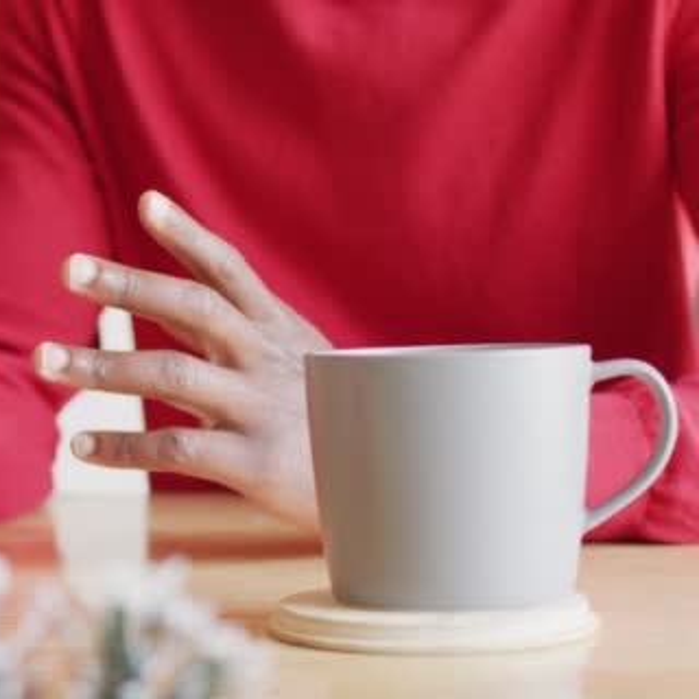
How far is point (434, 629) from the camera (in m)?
0.85
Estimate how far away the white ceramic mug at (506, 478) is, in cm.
87.0
